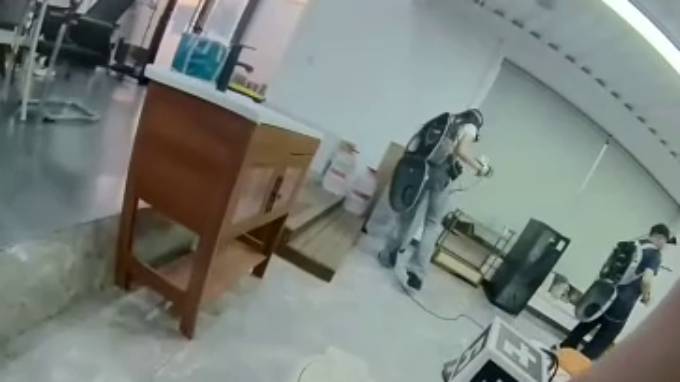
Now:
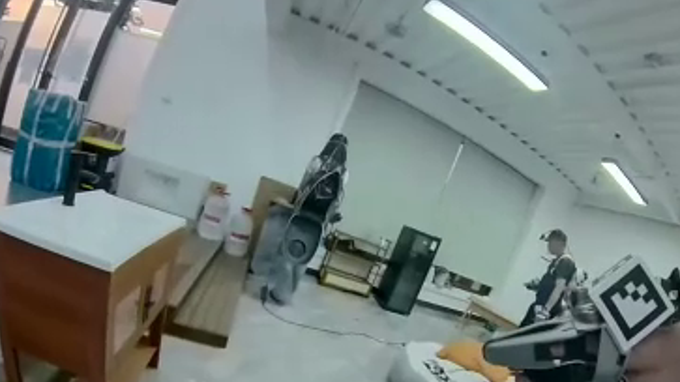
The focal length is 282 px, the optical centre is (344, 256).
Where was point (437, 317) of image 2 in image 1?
[543, 329]
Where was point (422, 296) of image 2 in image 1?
[533, 303]
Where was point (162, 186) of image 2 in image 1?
hidden
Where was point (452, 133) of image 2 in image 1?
[597, 130]
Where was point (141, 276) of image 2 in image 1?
[278, 156]
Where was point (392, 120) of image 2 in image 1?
[533, 105]
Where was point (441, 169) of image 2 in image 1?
[580, 168]
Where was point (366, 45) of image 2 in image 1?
[512, 23]
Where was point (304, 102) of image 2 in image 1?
[444, 74]
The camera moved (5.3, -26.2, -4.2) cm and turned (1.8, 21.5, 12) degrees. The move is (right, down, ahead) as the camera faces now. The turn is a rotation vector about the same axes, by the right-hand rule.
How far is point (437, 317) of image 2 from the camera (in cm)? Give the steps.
Match in image 1: (543, 329)
Lens distortion: too large to triangulate
Estimated depth ≈ 406.1 cm
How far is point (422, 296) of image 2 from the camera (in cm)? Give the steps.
Match in image 1: (533, 303)
Lens distortion: too large to triangulate
Estimated depth ≈ 430.1 cm
